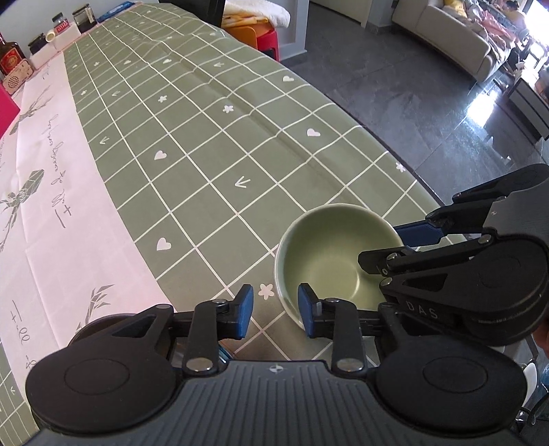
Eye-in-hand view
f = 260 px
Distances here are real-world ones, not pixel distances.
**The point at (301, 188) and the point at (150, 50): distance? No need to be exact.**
42 cm

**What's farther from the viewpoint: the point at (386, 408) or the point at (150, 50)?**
the point at (150, 50)

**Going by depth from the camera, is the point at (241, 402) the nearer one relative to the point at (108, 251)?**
yes

